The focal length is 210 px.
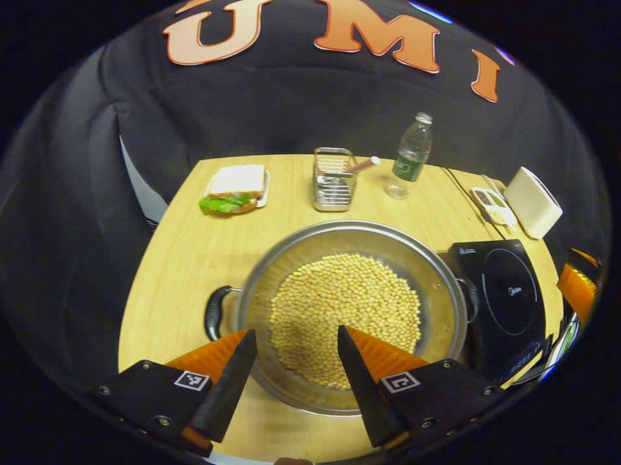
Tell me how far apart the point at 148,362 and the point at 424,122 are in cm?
49.1

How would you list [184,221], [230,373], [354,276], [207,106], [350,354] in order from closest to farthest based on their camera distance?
[230,373], [350,354], [354,276], [184,221], [207,106]

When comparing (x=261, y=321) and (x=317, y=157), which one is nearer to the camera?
(x=261, y=321)

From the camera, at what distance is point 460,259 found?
0.890 ft

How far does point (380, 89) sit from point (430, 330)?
2.092ft

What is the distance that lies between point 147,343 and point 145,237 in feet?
1.973

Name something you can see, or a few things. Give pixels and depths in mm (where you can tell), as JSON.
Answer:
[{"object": "pot", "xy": [347, 316], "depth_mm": 258}, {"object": "induction cooktop", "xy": [506, 294]}, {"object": "table", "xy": [185, 252], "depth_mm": 326}]

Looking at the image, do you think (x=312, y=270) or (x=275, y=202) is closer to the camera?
(x=312, y=270)

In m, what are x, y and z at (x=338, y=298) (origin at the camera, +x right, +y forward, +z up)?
(0.041, 0.277, -0.105)

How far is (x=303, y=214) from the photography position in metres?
0.398

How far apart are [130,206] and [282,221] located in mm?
605

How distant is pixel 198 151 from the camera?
0.598 metres

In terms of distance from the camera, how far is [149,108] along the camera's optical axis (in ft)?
1.289

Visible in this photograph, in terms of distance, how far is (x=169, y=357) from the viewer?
19.6 centimetres

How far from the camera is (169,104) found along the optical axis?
1.361 ft

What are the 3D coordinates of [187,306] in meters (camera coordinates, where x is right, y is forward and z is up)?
(-0.188, 0.259, -0.130)

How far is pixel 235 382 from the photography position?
0.247ft

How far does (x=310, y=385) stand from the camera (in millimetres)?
186
